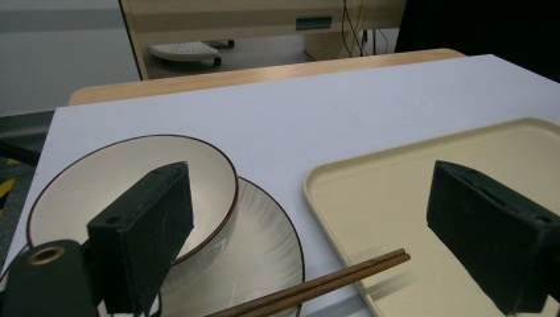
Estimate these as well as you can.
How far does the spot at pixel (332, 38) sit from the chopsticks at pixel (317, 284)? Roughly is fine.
Approximately 183 cm
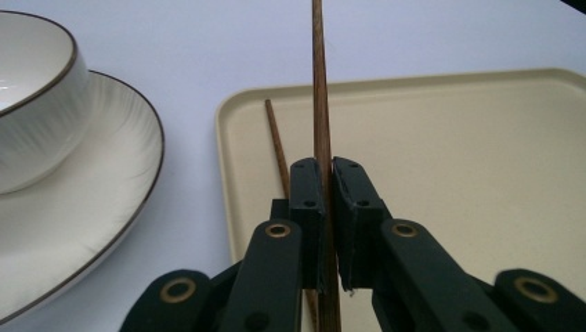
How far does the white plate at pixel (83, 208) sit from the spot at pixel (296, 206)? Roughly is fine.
Approximately 15 cm
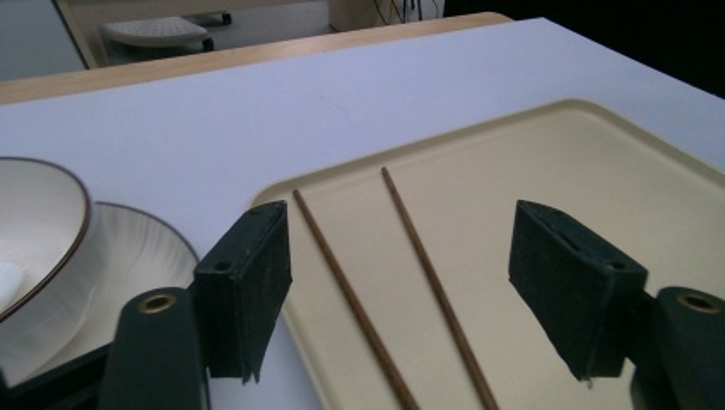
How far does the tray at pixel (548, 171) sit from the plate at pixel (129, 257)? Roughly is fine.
Approximately 32 cm
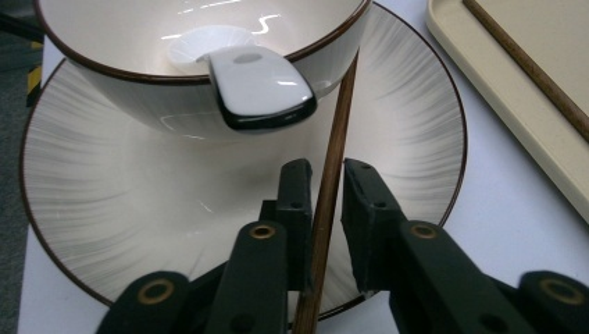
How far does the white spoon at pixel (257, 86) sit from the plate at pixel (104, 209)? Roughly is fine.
Approximately 11 cm
